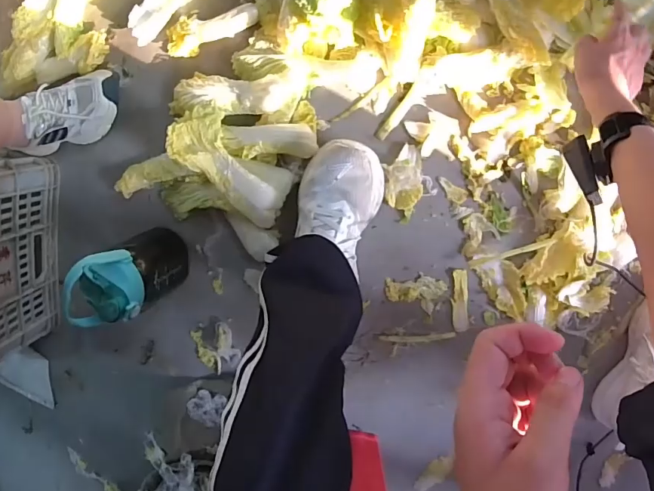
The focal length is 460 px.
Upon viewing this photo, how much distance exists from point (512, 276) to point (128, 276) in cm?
57.0

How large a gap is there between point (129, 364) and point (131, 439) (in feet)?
0.654

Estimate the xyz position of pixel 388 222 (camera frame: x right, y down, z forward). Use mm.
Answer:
(92, -35, 695)

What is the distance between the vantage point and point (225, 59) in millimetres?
683

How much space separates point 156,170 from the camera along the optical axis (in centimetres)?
71.5

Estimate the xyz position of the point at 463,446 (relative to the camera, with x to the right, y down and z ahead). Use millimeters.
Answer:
(66, 105, 217)

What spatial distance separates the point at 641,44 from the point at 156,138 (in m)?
0.737

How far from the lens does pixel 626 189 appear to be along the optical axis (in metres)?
0.342

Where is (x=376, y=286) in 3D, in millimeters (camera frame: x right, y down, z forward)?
(78, 65, 727)

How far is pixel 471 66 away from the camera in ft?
1.990

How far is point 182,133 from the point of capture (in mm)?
665

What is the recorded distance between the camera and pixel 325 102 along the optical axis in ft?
2.221

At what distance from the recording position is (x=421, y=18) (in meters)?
0.554

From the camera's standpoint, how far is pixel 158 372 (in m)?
0.847

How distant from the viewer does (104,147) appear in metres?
0.771

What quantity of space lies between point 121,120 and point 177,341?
1.326ft
